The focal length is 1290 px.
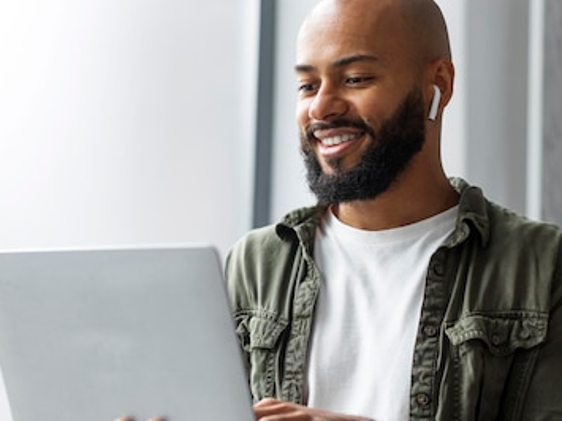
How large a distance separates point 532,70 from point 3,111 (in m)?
1.14

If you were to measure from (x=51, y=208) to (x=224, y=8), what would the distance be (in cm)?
68

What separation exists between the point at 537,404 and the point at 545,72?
1.44 m

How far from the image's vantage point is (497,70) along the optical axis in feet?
9.79

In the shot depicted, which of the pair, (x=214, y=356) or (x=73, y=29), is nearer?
(x=214, y=356)

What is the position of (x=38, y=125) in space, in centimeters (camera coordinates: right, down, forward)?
(-37, -13, 201)

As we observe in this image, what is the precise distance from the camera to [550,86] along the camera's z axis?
8.80 feet

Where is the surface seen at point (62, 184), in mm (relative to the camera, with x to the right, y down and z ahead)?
(-344, -41, 2065)

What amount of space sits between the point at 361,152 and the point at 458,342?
0.23 metres

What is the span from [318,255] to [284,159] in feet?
3.93

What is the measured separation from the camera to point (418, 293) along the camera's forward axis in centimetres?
141

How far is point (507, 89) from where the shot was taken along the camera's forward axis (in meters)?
3.06

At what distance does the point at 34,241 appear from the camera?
1.99 meters

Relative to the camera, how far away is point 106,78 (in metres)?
2.17

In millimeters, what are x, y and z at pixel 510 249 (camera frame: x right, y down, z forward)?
(252, 43, 1409)

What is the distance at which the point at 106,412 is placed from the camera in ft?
3.75

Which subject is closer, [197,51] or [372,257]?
[372,257]

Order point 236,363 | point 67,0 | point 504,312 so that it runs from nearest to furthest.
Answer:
point 236,363 < point 504,312 < point 67,0

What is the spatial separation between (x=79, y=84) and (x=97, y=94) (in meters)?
0.05

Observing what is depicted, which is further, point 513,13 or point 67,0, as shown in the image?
point 513,13

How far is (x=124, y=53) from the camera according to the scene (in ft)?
7.30

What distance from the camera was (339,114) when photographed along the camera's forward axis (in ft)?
4.53

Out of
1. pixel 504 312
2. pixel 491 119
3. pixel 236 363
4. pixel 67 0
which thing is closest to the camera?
pixel 236 363
